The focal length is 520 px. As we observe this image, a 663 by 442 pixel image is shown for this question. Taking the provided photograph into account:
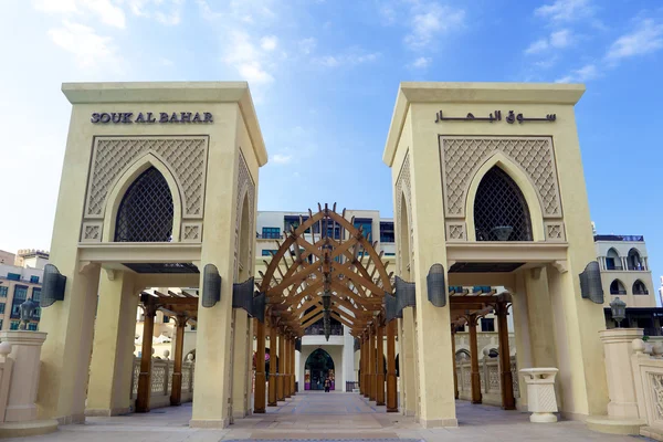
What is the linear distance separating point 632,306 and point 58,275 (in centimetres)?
3671

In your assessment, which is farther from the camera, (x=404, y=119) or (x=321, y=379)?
(x=321, y=379)

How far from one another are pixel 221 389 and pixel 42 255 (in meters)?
48.4

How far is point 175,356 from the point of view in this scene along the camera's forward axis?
16.8 meters

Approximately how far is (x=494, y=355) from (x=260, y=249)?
61.2ft

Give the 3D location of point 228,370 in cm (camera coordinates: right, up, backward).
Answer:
(-196, -285, -993)

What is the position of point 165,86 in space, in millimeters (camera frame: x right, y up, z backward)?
(-3462, 2795, -10875)

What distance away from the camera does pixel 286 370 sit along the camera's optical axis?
2325 cm

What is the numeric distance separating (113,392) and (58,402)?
3.27m

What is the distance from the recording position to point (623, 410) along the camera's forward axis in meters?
8.58

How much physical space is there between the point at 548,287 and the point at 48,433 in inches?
400

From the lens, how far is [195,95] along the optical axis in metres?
10.9

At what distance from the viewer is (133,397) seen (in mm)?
13781

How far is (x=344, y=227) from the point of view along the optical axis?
1312cm

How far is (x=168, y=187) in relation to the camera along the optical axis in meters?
10.9

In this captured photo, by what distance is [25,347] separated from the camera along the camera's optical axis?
896cm

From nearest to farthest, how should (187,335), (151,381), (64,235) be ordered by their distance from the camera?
(64,235) < (151,381) < (187,335)

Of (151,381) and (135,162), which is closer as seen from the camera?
(135,162)

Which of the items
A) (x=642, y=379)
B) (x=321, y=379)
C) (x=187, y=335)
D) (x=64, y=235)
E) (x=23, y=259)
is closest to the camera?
(x=642, y=379)

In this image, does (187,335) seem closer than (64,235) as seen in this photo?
No

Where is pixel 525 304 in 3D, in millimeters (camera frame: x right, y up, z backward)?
(4757, -2046, -12812)

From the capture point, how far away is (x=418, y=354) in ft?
34.0

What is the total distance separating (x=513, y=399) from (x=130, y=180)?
11.0 metres
